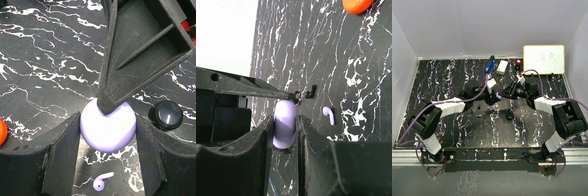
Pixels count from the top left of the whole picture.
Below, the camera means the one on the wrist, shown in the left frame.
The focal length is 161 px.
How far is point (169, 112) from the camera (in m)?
0.25
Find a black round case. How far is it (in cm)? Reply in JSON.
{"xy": [166, 115], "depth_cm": 24.9}
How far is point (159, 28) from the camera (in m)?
0.12
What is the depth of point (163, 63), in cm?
12.0
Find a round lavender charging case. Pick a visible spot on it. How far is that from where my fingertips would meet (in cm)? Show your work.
Where the fingertips would meet: pixel (108, 119), depth ≈ 14.9 cm
Round lavender charging case: pixel (107, 133), depth ≈ 13.0 cm
Ahead = object depth − fingertip depth = 13.0 − 14.9 = -1.9 cm
Right of the fingertips ≈ 0.0 cm
Down from the fingertips ≈ 0.9 cm
Straight-line distance = √(ahead² + right² + down²) = √((-1.9)² + 0.0² + 0.9²) = 2.1 cm
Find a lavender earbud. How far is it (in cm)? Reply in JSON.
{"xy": [102, 182], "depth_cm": 21.7}
